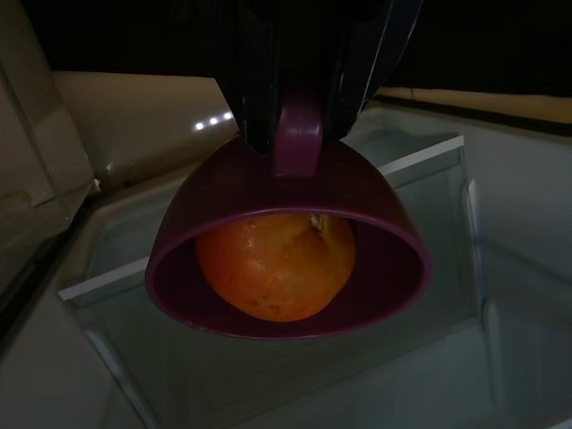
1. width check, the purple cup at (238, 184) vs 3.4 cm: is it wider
Yes.
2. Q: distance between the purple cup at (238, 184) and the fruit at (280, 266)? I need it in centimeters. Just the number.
3.2
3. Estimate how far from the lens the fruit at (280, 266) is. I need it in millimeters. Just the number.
110
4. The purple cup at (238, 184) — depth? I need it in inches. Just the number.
3.6
